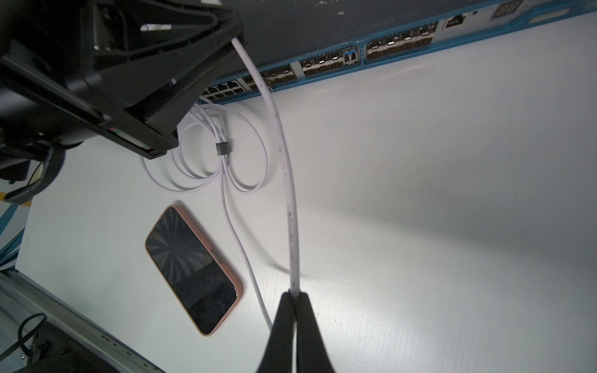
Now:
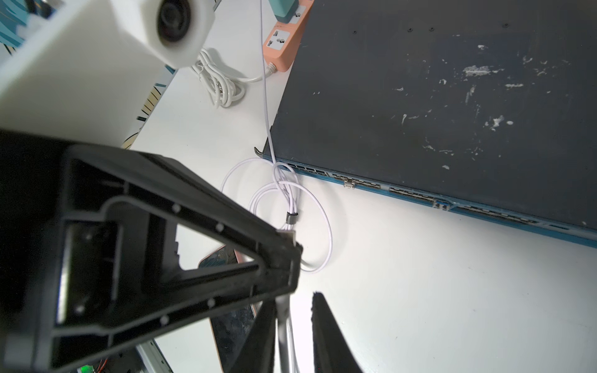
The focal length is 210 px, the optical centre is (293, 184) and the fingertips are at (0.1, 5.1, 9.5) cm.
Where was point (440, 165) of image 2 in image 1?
[335, 14]
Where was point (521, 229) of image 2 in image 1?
[430, 51]
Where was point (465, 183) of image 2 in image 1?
[361, 17]
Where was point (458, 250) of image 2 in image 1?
[383, 100]
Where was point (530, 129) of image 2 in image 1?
out of view
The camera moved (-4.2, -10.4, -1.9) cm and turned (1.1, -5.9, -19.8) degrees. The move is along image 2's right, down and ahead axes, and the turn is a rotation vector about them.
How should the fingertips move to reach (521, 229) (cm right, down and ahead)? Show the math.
Match in image 1: (430, 51)
Lens distortion: small, but non-square pixels can throw off triangulation
Depth by eye ≈ 21.1 cm
Right of the camera ≈ 23.0 cm
Down from the camera ≈ 4.2 cm
Offset = (right, down, depth) − fingertips = (23.0, 4.2, 21.1) − (0.1, 5.1, 9.5) = (22.9, -0.9, 11.6) cm
Between the fingers? no
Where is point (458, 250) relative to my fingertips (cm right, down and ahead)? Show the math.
Match in image 1: (383, 100)
Lens distortion: small, but non-square pixels can throw off triangulation
Depth by eye ≈ 22.6 cm
Right of the camera ≈ 17.8 cm
Down from the camera ≈ 6.7 cm
Offset = (right, down, depth) − fingertips = (17.8, 6.7, 22.6) − (0.1, 5.1, 9.5) = (17.7, 1.6, 13.1) cm
Between the fingers? no
